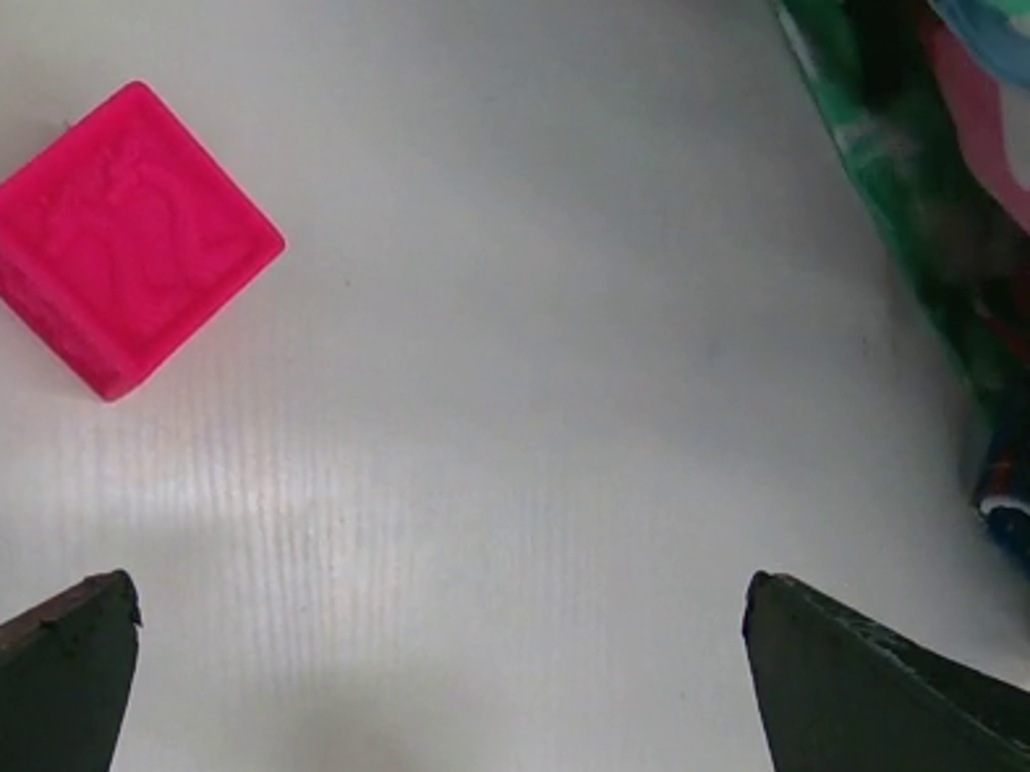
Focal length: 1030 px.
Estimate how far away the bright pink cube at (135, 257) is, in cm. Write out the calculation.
True size ≈ 5.0 cm
Endpoints: (40, 154), (198, 325)
Apparent size = √((198 − 40)² + (325 − 154)²) = 233 px
Depth = focal length × true size ÷ apparent size = 1030 × 5.0 ÷ 233 = 22.1 cm
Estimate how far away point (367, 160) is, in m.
0.313
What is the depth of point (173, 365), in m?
0.288
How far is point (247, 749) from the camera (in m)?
0.295
